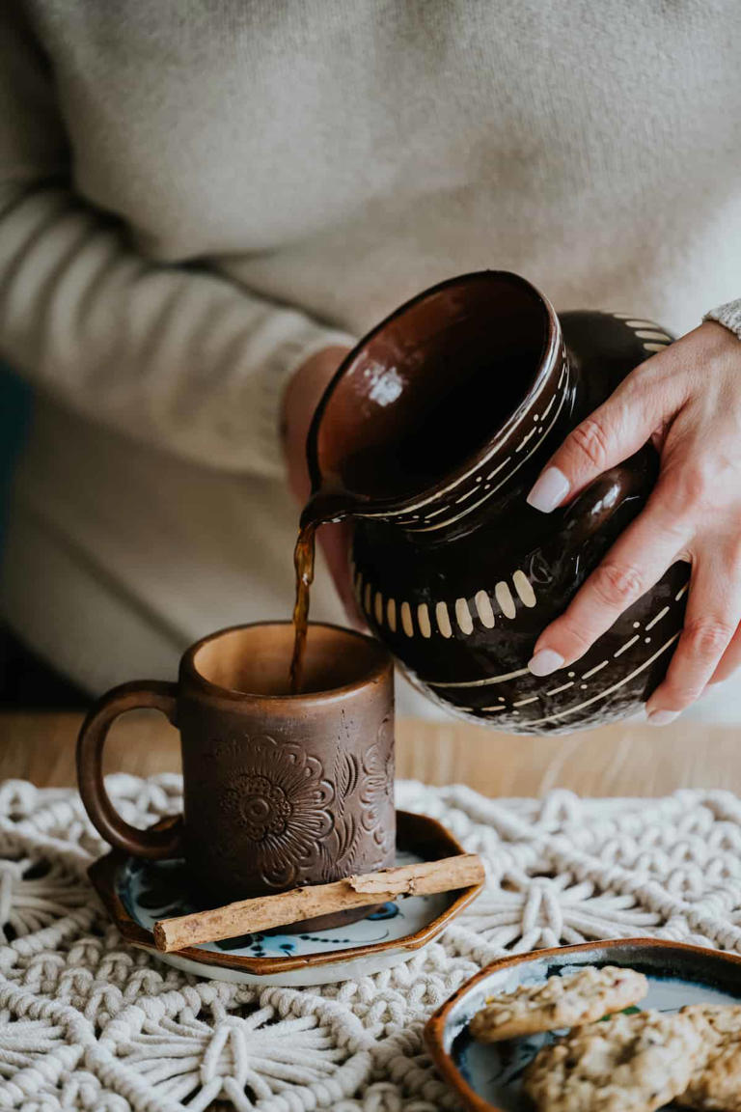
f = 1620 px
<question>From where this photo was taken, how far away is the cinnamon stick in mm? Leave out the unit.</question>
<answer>638</answer>
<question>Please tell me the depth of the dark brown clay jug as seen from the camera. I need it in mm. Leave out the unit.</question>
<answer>611</answer>
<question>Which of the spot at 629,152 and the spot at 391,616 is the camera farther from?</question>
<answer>spot at 629,152</answer>
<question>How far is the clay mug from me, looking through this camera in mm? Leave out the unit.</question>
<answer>634</answer>
